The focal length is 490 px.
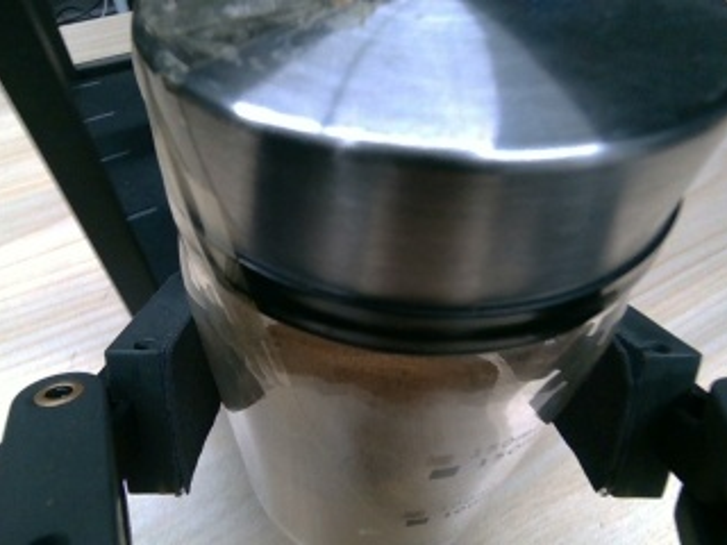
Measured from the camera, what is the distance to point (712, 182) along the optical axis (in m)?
0.28

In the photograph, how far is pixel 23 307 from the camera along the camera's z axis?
202mm

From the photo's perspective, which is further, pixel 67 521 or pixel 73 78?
pixel 73 78

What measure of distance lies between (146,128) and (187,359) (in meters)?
0.21

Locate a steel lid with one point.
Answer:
(419, 228)

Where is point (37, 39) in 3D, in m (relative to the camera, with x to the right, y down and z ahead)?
(-0.054, -0.039, 0.078)

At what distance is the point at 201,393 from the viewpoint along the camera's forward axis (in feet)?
0.26

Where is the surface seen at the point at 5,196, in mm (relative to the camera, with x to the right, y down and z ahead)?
(-189, -40, 248)

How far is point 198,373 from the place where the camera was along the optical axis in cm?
7.9

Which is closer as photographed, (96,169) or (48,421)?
(48,421)

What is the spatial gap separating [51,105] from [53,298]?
15.0 centimetres

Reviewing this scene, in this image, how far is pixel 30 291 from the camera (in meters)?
0.21

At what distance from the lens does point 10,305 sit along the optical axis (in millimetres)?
203

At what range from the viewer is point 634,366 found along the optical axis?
0.07 metres

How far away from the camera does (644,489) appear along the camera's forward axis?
0.256 ft

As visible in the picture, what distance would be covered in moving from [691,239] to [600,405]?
21.6cm

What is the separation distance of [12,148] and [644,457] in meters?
0.33

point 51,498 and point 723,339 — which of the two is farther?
point 723,339
